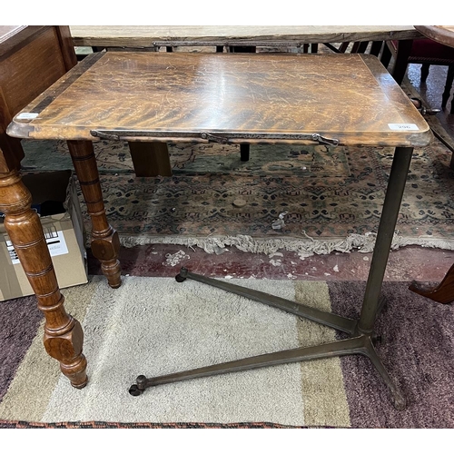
### Tell which is farther away: pixel (223,327) or the metal bracket under tabletop. Reply in plain English.
Pixel (223,327) lies farther out.

### For this photo, is pixel (314,108) or pixel (300,364) closer to the camera? Reply in plain English.
The nearer one is pixel (314,108).

### is the metal column stand closer than 2.3 meters to the camera
(yes/no)
yes

### What depth would a depth sensor at the camera report for pixel (172,249)? (Unit: m) Roughly is fine. Reply in plain English.
About 1.7 meters from the camera.

